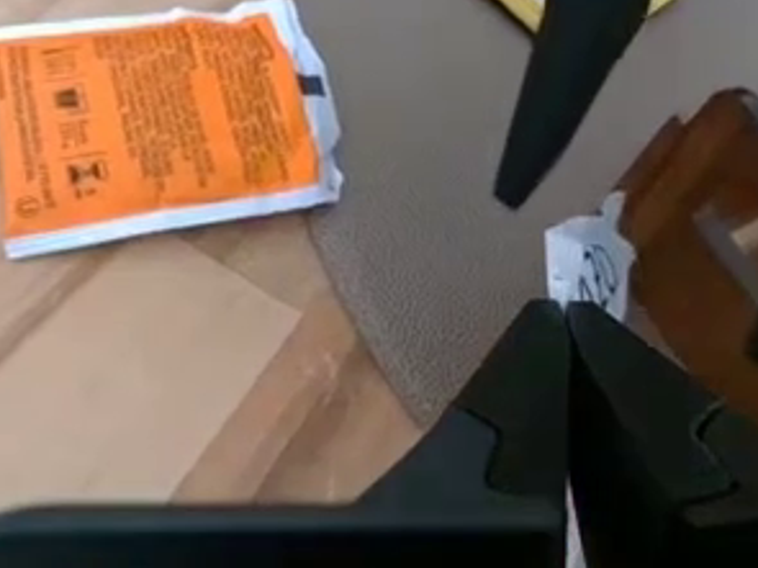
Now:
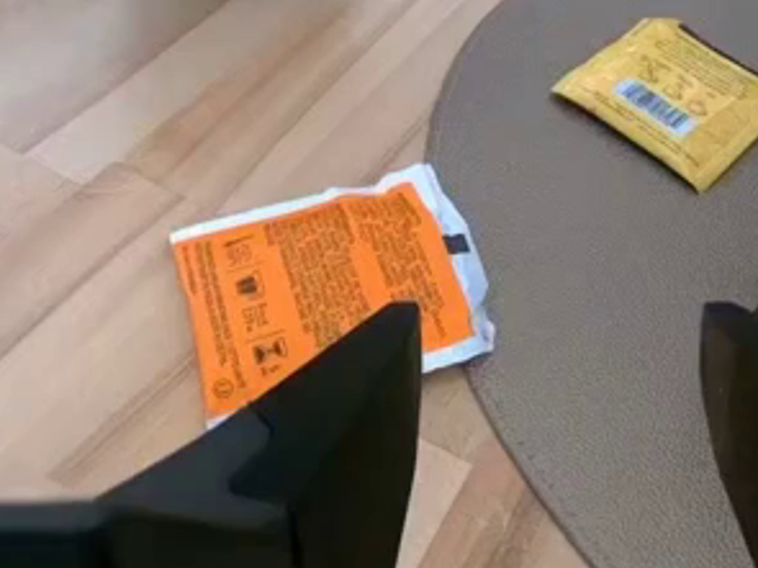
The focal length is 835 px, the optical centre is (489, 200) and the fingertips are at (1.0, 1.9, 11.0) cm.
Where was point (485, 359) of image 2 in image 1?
[329, 208]
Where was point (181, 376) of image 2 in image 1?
out of view
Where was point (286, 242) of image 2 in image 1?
[117, 58]
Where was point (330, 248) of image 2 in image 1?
[168, 71]
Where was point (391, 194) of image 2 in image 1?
[245, 23]
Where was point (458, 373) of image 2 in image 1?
[298, 220]
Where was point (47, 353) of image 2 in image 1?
out of view
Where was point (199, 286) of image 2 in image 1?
[8, 93]
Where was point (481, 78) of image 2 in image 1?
out of view
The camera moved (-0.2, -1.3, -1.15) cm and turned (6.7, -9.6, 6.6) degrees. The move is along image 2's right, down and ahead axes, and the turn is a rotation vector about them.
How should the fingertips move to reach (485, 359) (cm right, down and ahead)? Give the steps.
Same point in image 1: (329, 208)
Lens distortion: small
Without the rotation = (329, 208) rotated by (-6.7, 9.6, -6.6) degrees = (477, 315)
Disparity in y = 315 − 359 = -44 px
Pixels from centre = 315 − 200 = 115 px
Depth = (focal length × move down − pixels from centre × move ahead) ÷ disparity = (835 × (-1.3) − 115 × (-1.15)) ÷ (-44) = (-1085.5 − (-132.25)) ÷ (-44) = -953.25 ÷ (-44) = 21.7 cm
Right of the camera = (x − centre x) × depth ÷ focal length = (485 − 489) × 21.7 ÷ 835 = -0.1 cm
Down from the camera = (y − centre y) × depth ÷ focal length = (359 − 200) × 21.7 ÷ 835 = 4.1 cm
From the fingertips = (right, down, depth) − fingertips = (-0.1, 4.1, 21.7) − (1.0, 1.9, 11.0) = (-1.1, 2.2, 10.7) cm
Would closing now pinch that exact spot? no
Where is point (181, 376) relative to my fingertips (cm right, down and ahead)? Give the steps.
Same point in image 1: out of view, so can't triangulate
Estimated depth ≈ 20.6 cm
Right of the camera = (x − centre x) × depth ÷ focal length = (181 − 489) × 20.6 ÷ 835 = -7.6 cm
Down from the camera = (y − centre y) × depth ÷ focal length = (376 − 200) × 20.6 ÷ 835 = 4.3 cm
From the fingertips = (right, down, depth) − fingertips = (-7.6, 4.3, 20.6) − (1.0, 1.9, 11.0) = (-8.6, 2.4, 9.6) cm
Would closing now pinch that exact spot? no
